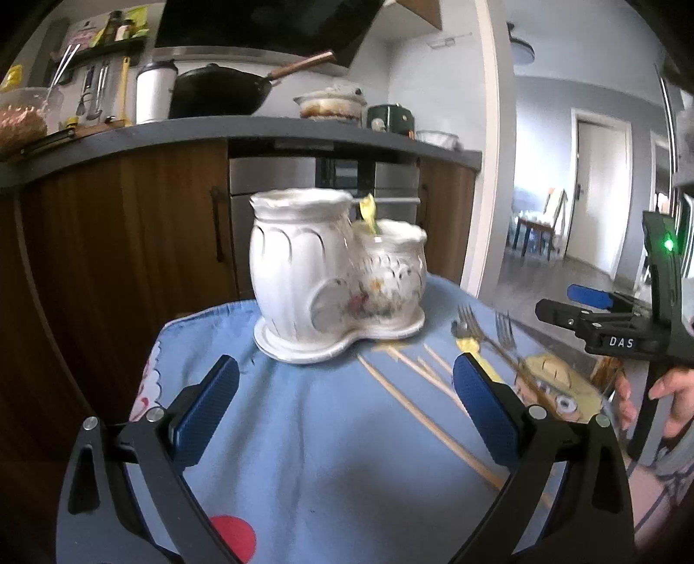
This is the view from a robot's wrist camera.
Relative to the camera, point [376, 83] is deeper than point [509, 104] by 31 centimetres.
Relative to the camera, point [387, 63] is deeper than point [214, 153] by 74 centimetres.
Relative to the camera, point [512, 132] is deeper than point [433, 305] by 60 centimetres.
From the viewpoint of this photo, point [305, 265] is 19 centimetres away.
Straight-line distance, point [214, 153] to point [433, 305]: 47 centimetres.
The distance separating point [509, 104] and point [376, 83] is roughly 73 centimetres.
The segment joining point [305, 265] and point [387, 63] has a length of 164 centimetres.
